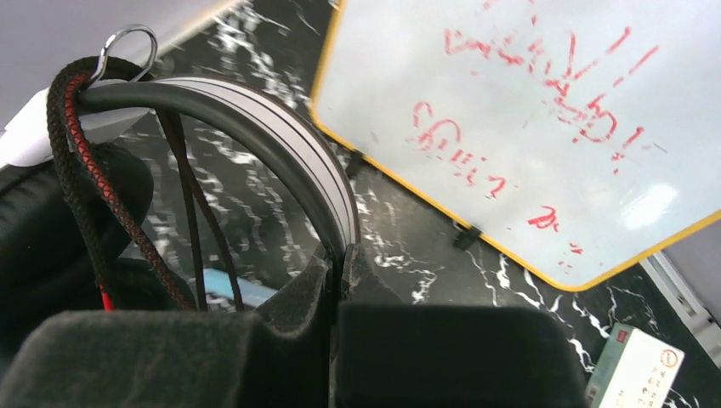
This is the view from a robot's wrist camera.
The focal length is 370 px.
Input: For the surface at (x=486, y=281) and the surface at (x=668, y=91), whose distance to the camera is larger?
Output: the surface at (x=486, y=281)
Input: How far do you reckon the surface at (x=472, y=243) is from the surface at (x=668, y=91) (cm)?
Output: 21.0 cm
Input: Tell me the distance between the surface at (x=73, y=51) and the surface at (x=698, y=317). I need it in cm.
Output: 77.5 cm
